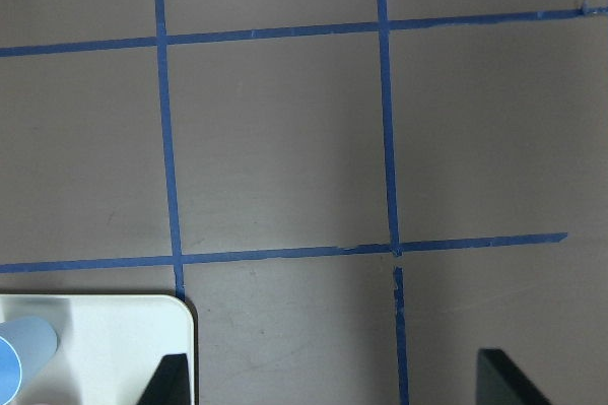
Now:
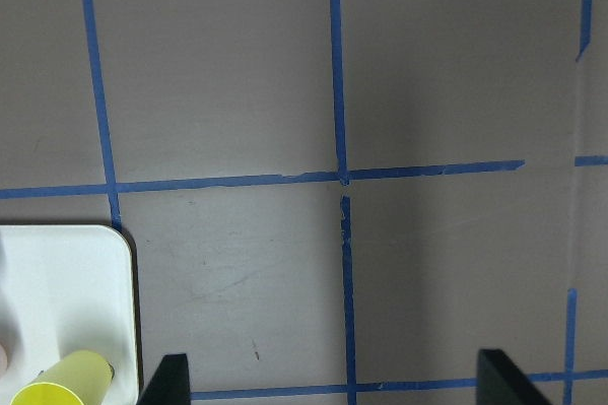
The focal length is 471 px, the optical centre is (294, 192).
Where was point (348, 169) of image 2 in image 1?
[400, 241]
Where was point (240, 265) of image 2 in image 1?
[296, 334]
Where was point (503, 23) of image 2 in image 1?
[541, 108]
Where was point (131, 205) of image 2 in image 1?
[195, 276]
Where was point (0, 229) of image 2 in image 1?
[70, 299]
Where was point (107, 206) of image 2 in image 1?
[172, 277]
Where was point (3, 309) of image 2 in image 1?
[67, 377]
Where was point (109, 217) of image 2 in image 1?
[173, 287]
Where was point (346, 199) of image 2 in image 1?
[399, 270]
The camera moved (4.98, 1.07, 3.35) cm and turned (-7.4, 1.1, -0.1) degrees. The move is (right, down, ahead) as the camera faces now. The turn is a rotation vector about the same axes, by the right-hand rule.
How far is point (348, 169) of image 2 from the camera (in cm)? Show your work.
In image 1: (400, 241)
Lens distortion: small
Corrected for the turn = (400, 241) rotated by (7.4, -1.1, 0.1) degrees = (390, 180)
Disparity in x = 390 - 348 = 42 px
Pixels from centre = 390 - 294 = 96 px
Depth = (focal length * move right - pixels from centre * move ahead) / disparity = (471 * 4.98 - 96 * 3.35) / 42 = (2345.58 - 321.6) / 42 = 2023.98 / 42 = 48.2 cm
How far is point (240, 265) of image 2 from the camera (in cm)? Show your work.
In image 1: (296, 334)
Lens distortion: small
Corrected for the turn = (296, 334) rotated by (7.4, -1.1, 0.1) degrees = (287, 270)
Disparity in x = 287 - 240 = 47 px
Pixels from centre = 287 - 294 = -7 px
Depth = (focal length * move right - pixels from centre * move ahead) / disparity = (471 * 4.98 - (-7) * 3.35) / 47 = (2345.58 - (-23.45)) / 47 = 2369.03 / 47 = 50.4 cm
